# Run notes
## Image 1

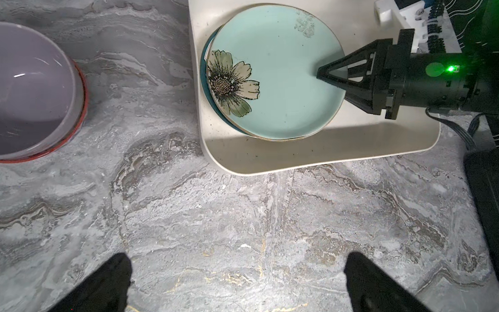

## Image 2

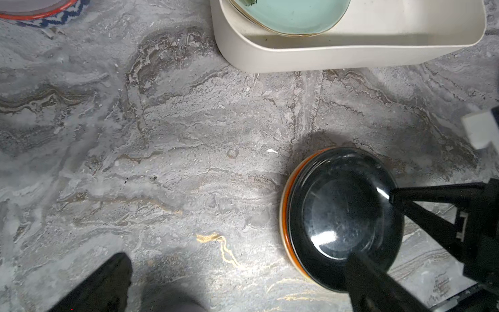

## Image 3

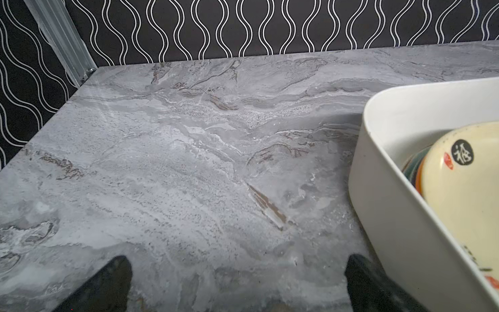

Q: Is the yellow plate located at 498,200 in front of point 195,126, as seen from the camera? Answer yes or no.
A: yes
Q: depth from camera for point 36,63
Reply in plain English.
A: The distance between the lens and point 36,63 is 0.329 metres.
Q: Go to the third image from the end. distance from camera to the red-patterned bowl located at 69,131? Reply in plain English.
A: The red-patterned bowl located at 69,131 has a depth from the camera of 0.213 metres.
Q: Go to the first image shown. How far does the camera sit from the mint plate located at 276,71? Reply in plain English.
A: Measured from the camera, the mint plate located at 276,71 is 0.325 metres away.
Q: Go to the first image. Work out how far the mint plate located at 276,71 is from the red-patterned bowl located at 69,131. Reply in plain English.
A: A string stretched from the mint plate located at 276,71 to the red-patterned bowl located at 69,131 would measure 0.259 metres.
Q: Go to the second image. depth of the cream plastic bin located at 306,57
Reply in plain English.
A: The estimated depth of the cream plastic bin located at 306,57 from the camera is 0.236 metres.
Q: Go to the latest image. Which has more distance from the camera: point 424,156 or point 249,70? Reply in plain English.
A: Comparing how far point 249,70 and point 424,156 are from the camera, the farther is point 249,70.
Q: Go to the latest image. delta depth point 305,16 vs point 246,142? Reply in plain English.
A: How much farther point 305,16 is than point 246,142 from the camera: 0.151 metres.
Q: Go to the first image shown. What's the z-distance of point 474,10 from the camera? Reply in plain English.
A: The photo places point 474,10 at a depth of 0.532 metres.
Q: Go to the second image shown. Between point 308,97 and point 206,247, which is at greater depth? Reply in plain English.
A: Of point 308,97 and point 206,247, the camera is farther from point 308,97.
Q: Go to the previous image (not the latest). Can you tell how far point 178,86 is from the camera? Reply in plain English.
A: Point 178,86 lies at roughly 0.255 metres from the camera.
